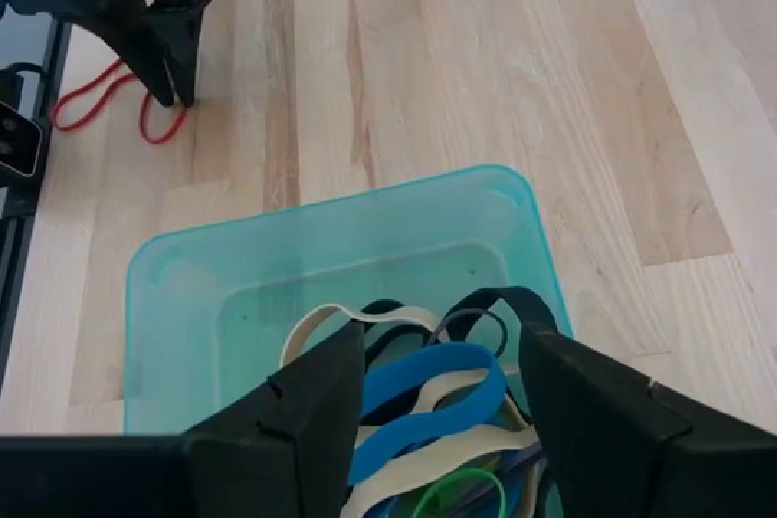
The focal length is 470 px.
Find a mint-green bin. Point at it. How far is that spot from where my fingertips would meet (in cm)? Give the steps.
Where the fingertips would meet: at (440, 341), depth ≈ 10.9 cm
Mint-green bin: at (426, 239), depth ≈ 26.6 cm
Forward = object depth - fingertip depth = 26.6 - 10.9 = 15.7 cm
Right of the fingertips ≈ 0.7 cm
Down from the fingertips ≈ -3.1 cm
Total distance = sqrt(forward^2 + right^2 + down^2) = sqrt(15.7^2 + 0.7^2 + (-3.1)^2) = 16.0 cm
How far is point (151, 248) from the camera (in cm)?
21.1
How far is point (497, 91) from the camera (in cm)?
29.7
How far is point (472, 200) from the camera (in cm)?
23.5
